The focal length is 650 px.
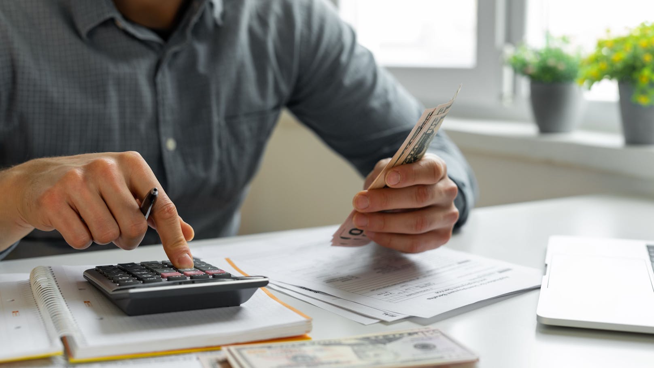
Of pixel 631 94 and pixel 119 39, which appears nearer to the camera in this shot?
pixel 119 39

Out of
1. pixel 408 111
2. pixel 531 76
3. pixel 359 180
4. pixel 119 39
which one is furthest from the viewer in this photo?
pixel 359 180

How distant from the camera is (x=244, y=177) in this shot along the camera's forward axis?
4.25 ft

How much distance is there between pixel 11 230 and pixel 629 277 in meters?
0.69

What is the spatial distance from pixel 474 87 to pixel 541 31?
0.81ft

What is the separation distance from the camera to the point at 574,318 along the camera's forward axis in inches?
22.9

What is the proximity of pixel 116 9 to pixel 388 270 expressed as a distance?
0.67 metres

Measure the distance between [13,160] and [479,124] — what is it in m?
1.22

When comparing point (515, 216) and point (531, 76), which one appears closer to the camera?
point (515, 216)

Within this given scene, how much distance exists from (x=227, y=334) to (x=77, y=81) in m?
0.73

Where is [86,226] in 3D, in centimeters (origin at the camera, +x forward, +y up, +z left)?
(60, -4, 22)

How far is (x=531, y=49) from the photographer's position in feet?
5.36

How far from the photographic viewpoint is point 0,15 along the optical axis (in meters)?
1.05

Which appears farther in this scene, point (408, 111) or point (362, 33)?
point (362, 33)

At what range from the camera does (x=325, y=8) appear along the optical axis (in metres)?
1.37

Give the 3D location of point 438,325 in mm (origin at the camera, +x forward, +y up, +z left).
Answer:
(593, -130, -102)

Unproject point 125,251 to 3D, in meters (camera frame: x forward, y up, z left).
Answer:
(0.88, -0.09, 0.28)

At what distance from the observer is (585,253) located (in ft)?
2.70

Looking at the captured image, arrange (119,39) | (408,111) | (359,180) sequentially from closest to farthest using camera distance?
(119,39)
(408,111)
(359,180)

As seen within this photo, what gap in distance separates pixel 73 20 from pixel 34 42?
0.07 m

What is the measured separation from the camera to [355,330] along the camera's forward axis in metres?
0.58

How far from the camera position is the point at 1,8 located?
106 cm

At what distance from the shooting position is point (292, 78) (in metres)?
1.31
